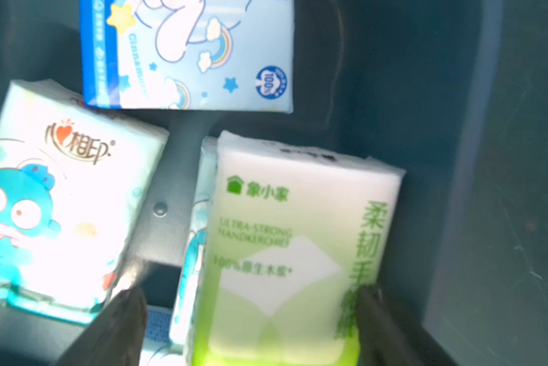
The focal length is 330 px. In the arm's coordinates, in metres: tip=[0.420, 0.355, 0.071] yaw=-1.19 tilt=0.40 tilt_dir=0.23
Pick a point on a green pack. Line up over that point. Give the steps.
Green pack: pixel (286, 253)
Going straight down, the gripper lands at: (257, 323)
Error right in the picture: about 0.006 m
Error up in the picture: about 0.021 m
Picture right, in the arm's axes = (cos(yaw), sin(yaw)) = (cos(-1.19), sin(-1.19)) = (0.372, -0.928)
Picture up, in the arm's axes = (-sin(yaw), cos(yaw)) = (0.928, 0.372)
Move = error right * picture right + error up * picture up = 0.006 * (0.372, -0.928) + 0.021 * (0.928, 0.372) = (0.022, 0.002) m
New position = tip + move = (0.420, 0.355) + (0.022, 0.002) = (0.442, 0.357) m
Length of the move = sqrt(0.022^2 + 0.002^2) = 0.022 m
Lined up already (within 0.02 m)? 0.022 >= 0.02, so no
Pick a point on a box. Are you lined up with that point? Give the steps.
Box: pixel (473, 52)
Going straight down, the gripper lands at: (257, 323)
Error right in the picture: about 0.053 m
Error up in the picture: about 0.071 m
Picture right, in the arm's axes = (cos(yaw), sin(yaw)) = (cos(-1.19), sin(-1.19)) = (0.372, -0.928)
Picture up, in the arm's axes = (-sin(yaw), cos(yaw)) = (0.928, 0.372)
Move = error right * picture right + error up * picture up = 0.053 * (0.372, -0.928) + 0.071 * (0.928, 0.372) = (0.086, -0.023) m
New position = tip + move = (0.420, 0.355) + (0.086, -0.023) = (0.506, 0.332) m
Length of the move = sqrt(0.086^2 + (-0.023)^2) = 0.089 m
Lined up (within 0.02 m)? 0.089 >= 0.02, so no
